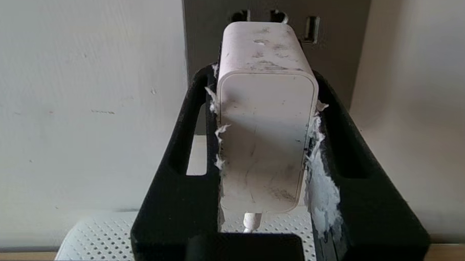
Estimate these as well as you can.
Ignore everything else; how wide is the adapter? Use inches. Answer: 1.1
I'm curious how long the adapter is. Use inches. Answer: 2.7
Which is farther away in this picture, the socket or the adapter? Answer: socket
